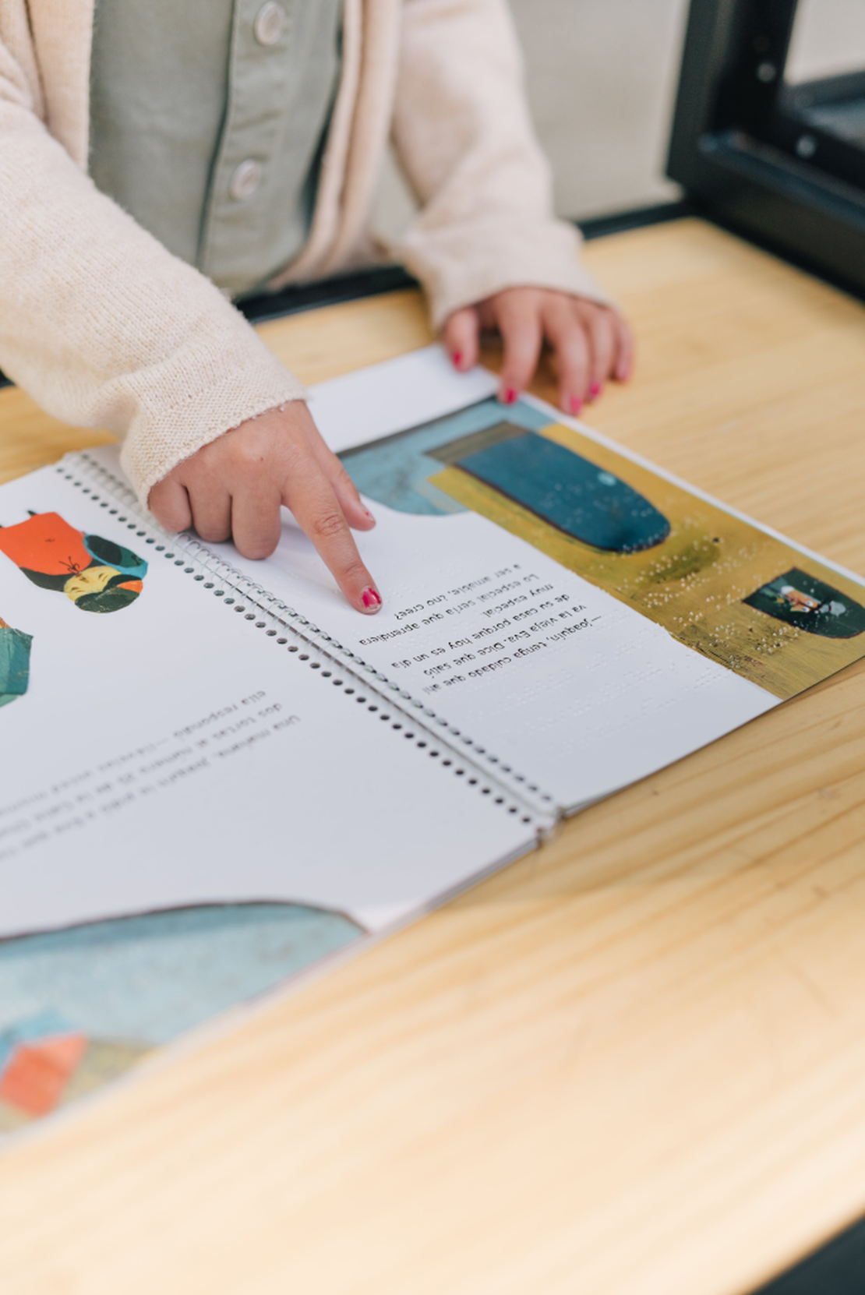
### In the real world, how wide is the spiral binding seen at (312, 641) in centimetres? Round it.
1cm.

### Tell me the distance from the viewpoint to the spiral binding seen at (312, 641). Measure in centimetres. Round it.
48cm.

